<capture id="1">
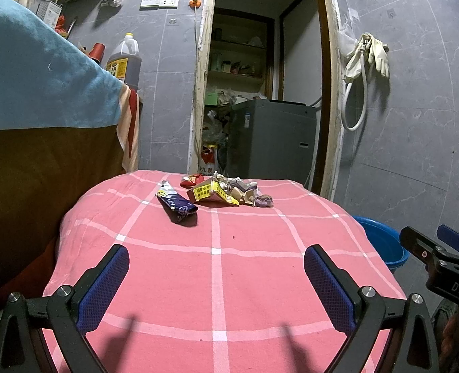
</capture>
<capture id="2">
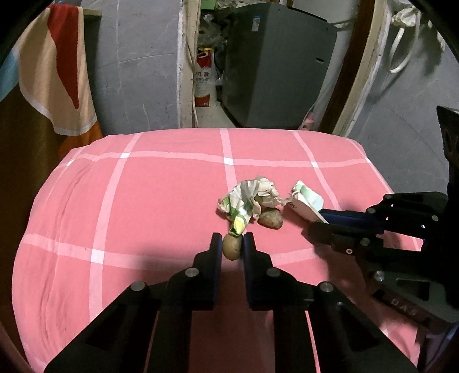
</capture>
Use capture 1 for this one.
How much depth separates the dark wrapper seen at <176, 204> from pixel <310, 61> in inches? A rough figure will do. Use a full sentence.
From the camera, pixel <310, 61> is more distant than the dark wrapper seen at <176, 204> by 43 in.

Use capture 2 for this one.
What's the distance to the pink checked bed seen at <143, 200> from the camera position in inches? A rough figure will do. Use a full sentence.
Relative to the camera, the pink checked bed seen at <143, 200> sits at a depth of 5 in.

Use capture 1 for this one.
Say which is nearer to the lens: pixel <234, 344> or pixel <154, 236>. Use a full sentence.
In the depth comparison of pixel <234, 344> and pixel <154, 236>, the closer one is pixel <234, 344>.

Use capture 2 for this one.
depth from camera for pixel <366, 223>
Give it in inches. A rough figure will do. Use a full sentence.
Along the camera's viewing axis, pixel <366, 223> is 4 in out.

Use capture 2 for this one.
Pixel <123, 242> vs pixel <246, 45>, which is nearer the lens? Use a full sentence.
Out of pixel <123, 242> and pixel <246, 45>, closest to the camera is pixel <123, 242>.

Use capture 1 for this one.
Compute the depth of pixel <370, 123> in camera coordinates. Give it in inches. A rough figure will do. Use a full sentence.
From the lens, pixel <370, 123> is about 33 in away.

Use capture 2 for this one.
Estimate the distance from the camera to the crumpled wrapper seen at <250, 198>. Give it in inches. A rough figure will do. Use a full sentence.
The camera is separated from the crumpled wrapper seen at <250, 198> by 5 in.

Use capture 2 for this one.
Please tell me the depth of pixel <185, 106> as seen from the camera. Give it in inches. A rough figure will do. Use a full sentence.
The image puts pixel <185, 106> at a depth of 18 in.

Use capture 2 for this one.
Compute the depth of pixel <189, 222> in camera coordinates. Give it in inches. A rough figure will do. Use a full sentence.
From where the picture was taken, pixel <189, 222> is about 5 in away.

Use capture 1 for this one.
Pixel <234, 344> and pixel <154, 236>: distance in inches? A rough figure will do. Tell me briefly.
Straight-line distance, pixel <234, 344> to pixel <154, 236>: 6 in.

